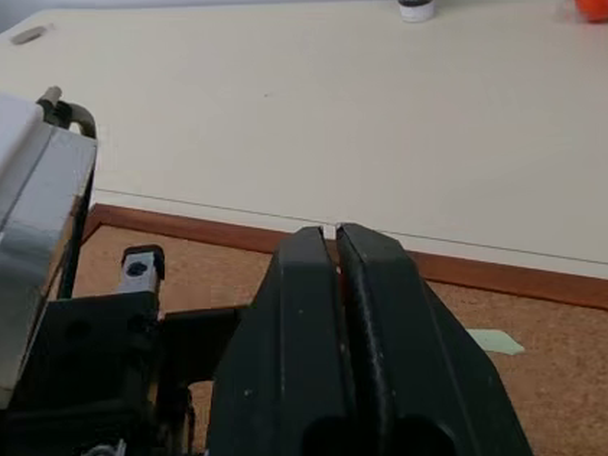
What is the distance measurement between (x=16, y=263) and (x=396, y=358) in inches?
2.35

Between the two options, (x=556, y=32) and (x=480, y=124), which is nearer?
(x=480, y=124)

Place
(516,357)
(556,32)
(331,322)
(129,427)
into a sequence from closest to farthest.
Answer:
(331,322) → (129,427) → (516,357) → (556,32)

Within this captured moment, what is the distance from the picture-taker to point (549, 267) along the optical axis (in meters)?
0.300

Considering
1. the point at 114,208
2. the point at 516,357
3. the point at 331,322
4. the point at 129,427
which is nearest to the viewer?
the point at 331,322

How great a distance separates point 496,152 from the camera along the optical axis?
0.385m

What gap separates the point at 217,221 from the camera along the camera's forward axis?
1.226 ft

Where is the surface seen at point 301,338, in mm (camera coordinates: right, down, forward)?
(0, 13, 67)

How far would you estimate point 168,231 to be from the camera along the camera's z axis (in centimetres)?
35.9

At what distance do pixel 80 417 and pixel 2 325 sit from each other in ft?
0.106

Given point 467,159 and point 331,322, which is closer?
point 331,322

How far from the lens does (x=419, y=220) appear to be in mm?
344

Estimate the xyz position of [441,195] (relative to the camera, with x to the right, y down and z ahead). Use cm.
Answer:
(8.5, -2.1, 35.8)

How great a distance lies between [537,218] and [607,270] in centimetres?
4.9

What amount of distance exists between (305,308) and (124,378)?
6.8 centimetres

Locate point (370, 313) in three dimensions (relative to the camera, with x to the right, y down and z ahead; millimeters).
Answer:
(8, 11, 72)

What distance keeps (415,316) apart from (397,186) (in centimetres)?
30.6

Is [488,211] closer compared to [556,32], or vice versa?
[488,211]

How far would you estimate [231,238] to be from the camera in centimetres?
34.0

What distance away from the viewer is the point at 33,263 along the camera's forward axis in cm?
8.7

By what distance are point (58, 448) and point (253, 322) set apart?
0.219ft

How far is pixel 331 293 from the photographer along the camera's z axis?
7.3 centimetres

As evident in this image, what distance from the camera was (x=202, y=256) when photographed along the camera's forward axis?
0.334 metres
